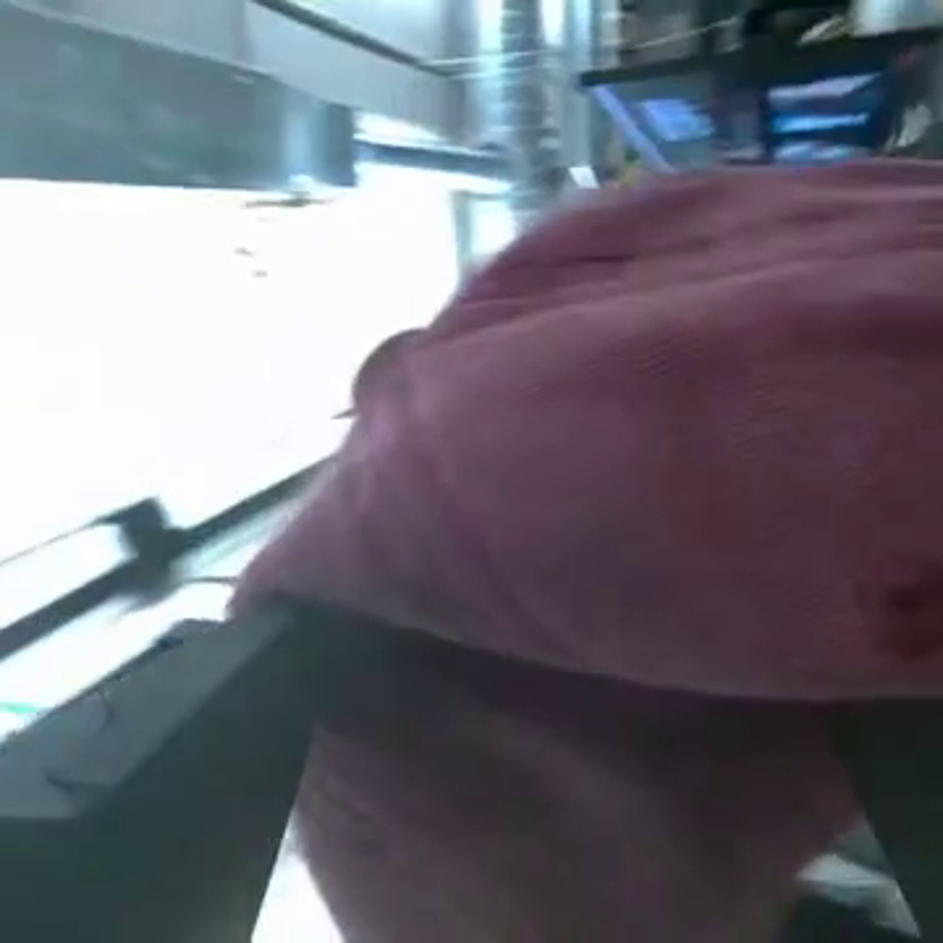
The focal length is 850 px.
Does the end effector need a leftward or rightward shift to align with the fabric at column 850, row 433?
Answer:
right
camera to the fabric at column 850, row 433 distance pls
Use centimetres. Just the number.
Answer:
7.5
